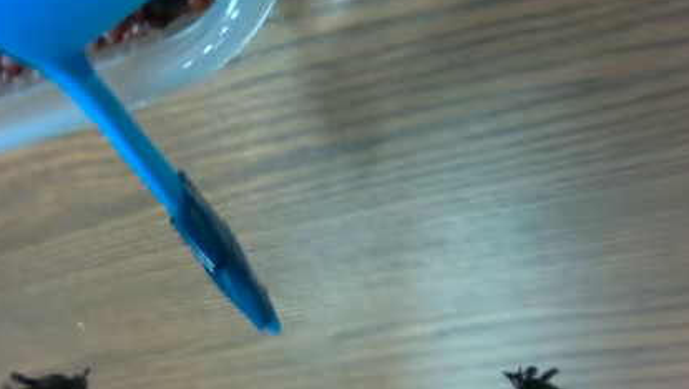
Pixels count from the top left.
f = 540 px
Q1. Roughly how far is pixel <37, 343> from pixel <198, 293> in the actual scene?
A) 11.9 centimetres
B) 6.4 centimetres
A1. A

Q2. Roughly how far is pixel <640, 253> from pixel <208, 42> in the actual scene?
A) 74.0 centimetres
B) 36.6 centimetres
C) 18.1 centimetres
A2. C

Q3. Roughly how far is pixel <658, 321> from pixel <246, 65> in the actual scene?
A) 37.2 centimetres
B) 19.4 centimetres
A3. B

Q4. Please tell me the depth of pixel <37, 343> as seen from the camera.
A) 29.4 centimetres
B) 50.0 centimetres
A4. A

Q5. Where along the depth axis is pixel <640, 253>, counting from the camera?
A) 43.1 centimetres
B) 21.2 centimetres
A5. B

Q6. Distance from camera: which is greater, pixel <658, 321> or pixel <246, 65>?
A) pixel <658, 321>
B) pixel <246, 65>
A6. A

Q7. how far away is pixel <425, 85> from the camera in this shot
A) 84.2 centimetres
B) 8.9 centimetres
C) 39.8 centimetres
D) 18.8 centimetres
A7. D

